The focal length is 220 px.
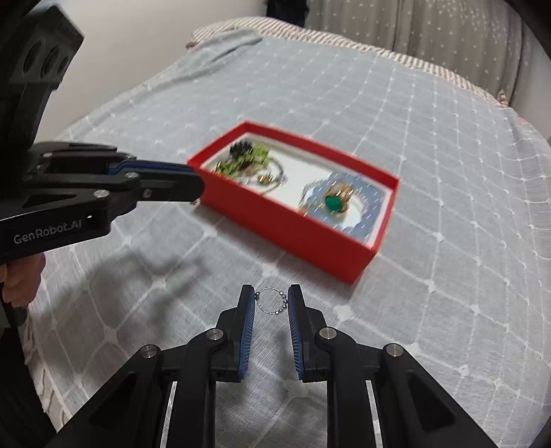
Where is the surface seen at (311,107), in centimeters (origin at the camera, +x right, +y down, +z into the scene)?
(7.6, -24.5, 41.0)

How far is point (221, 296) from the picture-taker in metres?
0.168

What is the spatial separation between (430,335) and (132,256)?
291mm

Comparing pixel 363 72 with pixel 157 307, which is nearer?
pixel 157 307

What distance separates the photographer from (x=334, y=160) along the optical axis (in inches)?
8.10

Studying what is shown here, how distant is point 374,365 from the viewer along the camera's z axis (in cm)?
6.0

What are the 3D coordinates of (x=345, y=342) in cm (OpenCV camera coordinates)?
(2.6, 4.4, 7.0)

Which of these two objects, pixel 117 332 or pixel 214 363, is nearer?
pixel 214 363

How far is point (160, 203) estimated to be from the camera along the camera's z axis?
0.758ft

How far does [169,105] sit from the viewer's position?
1.475 feet

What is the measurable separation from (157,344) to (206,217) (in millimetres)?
133

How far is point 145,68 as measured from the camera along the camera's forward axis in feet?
2.826

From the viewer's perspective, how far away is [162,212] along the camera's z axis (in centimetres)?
22.3

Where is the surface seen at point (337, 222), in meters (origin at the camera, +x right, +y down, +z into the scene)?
(0.049, -0.002, 0.169)

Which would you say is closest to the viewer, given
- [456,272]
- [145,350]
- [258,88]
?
[145,350]

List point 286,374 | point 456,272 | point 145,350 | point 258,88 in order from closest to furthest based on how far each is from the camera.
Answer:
point 145,350 → point 286,374 → point 456,272 → point 258,88

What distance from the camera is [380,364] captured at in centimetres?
6.0

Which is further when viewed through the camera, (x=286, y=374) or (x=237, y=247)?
(x=237, y=247)

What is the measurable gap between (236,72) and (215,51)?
20.2cm

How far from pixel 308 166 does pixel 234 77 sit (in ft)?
1.993

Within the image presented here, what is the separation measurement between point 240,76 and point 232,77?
3.2 centimetres

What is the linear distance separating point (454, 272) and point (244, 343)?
0.754ft

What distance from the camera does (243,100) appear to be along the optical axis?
436mm
